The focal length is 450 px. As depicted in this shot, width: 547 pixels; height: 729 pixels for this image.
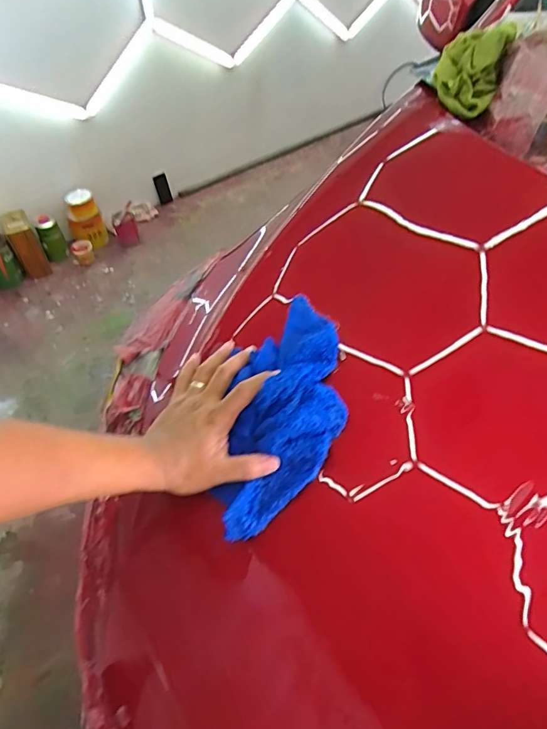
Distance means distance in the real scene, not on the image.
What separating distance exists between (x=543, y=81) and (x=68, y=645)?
1.543 meters

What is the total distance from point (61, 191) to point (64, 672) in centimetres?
216.2

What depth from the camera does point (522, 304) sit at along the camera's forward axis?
5.045 feet

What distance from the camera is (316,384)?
18.77 inches

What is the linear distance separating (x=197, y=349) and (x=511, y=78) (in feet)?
2.031

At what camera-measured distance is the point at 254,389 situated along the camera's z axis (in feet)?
1.554

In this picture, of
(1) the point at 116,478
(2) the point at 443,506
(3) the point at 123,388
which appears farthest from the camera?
(2) the point at 443,506

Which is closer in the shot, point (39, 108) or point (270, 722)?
point (270, 722)

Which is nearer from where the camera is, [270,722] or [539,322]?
[270,722]

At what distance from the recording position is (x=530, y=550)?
1.611 metres

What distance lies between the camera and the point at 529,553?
5.253 feet

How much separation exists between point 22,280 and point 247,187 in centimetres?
133.0

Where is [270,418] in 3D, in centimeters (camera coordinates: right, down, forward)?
(-0.4, 5.5, 45.4)

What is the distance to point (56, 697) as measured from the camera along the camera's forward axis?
107.8cm

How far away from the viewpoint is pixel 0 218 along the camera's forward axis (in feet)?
7.657

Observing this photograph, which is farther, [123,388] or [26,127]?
[26,127]

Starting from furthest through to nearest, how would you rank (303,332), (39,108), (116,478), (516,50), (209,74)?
1. (209,74)
2. (39,108)
3. (516,50)
4. (303,332)
5. (116,478)

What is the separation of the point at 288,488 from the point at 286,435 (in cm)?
5.4

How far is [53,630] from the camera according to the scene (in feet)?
3.856

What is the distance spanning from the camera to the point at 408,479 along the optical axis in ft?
4.929

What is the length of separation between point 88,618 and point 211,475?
259mm

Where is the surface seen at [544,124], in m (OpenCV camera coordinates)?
(0.381, -0.338, 0.653)

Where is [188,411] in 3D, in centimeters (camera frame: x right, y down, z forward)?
(-9.3, 5.2, 49.1)
